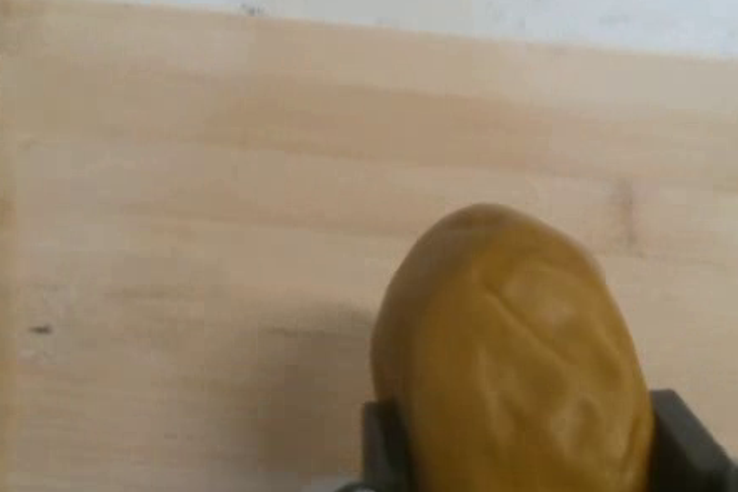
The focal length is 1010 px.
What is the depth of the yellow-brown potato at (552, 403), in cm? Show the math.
True size ≈ 4.2 cm
Edges: (416, 462), (639, 367)
Size in pixels = √((639 − 416)² + (462 − 367)²) = 242 px
Distance from the camera = focal length × true size ÷ size in pixels = 1010 × 4.2 ÷ 242 = 17.5 cm
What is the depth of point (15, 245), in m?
0.277
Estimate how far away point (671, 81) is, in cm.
30.7
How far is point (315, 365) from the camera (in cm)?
27.1
